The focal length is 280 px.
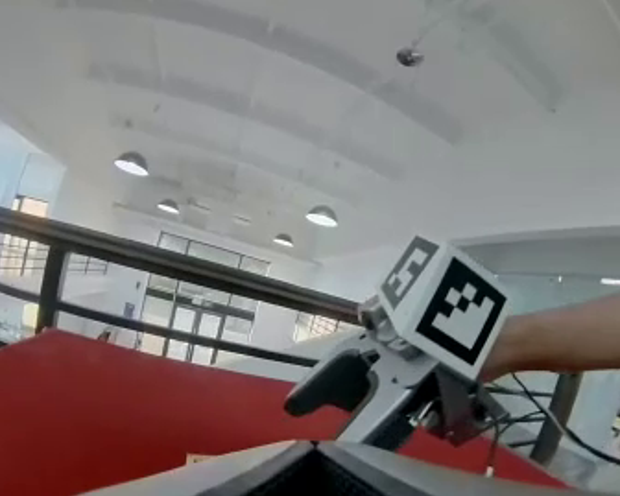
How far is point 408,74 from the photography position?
3.105 m

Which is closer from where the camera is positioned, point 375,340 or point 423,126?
point 375,340

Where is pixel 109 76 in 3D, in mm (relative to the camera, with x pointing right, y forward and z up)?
(-3178, 3730, 2924)

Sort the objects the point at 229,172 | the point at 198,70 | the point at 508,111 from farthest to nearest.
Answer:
the point at 229,172 > the point at 198,70 > the point at 508,111

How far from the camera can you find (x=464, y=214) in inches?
135.34

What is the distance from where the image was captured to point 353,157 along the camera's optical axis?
4.823 meters

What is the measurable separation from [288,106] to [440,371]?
454.2 cm

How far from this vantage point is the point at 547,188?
2331mm

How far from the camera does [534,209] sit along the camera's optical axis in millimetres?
2429

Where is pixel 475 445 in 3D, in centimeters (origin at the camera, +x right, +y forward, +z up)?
(42.3, 52.5, -47.9)

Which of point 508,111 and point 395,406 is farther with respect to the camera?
point 508,111

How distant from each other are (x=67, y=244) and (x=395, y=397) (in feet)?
3.100

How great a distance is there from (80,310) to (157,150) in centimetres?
542.1

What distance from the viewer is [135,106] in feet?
13.895

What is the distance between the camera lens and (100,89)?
393.6cm

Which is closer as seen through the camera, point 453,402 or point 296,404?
point 453,402

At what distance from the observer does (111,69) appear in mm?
3611

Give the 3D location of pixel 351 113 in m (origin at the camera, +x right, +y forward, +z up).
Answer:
(0.594, 3.955, 1.974)

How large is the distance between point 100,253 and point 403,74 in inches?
143.88

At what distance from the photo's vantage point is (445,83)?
9.908 feet

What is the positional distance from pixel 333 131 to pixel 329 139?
0.584 ft

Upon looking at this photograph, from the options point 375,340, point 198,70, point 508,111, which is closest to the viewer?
point 375,340

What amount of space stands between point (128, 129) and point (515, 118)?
6198 mm
